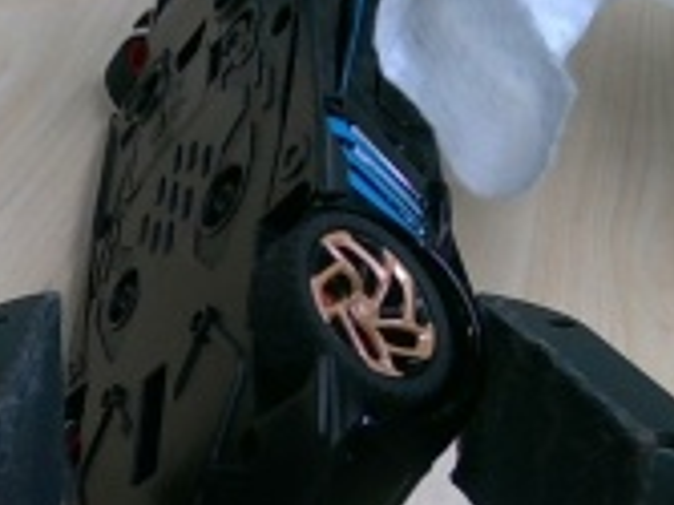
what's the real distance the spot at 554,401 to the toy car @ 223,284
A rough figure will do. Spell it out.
three centimetres

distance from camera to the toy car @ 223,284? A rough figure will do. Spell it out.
nine centimetres

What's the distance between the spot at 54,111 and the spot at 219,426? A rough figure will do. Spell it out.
twelve centimetres

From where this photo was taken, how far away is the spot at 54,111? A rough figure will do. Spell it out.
eighteen centimetres

